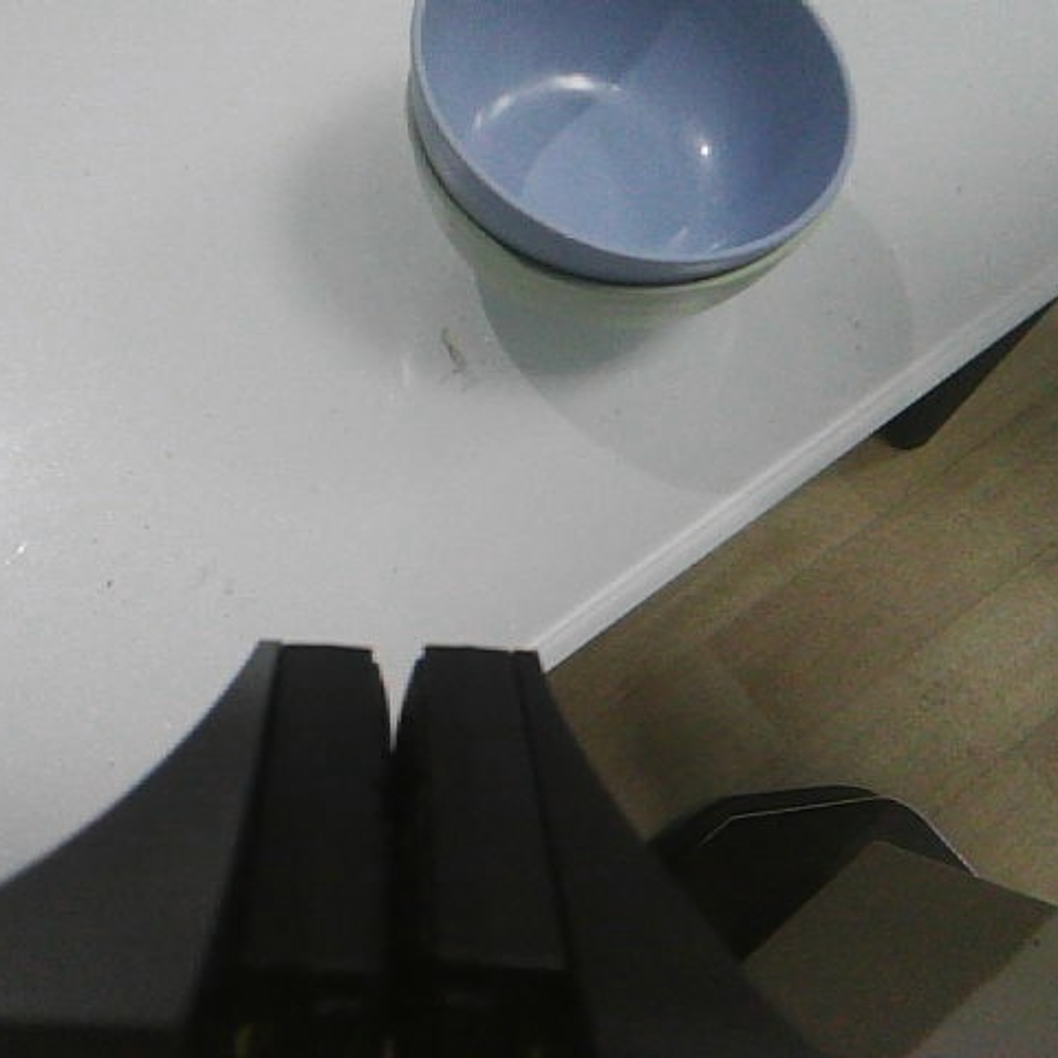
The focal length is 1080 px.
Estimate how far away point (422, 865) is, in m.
0.081
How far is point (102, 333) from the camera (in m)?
0.358
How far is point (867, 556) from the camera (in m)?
1.168
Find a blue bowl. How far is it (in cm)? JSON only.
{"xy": [633, 142], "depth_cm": 37.0}
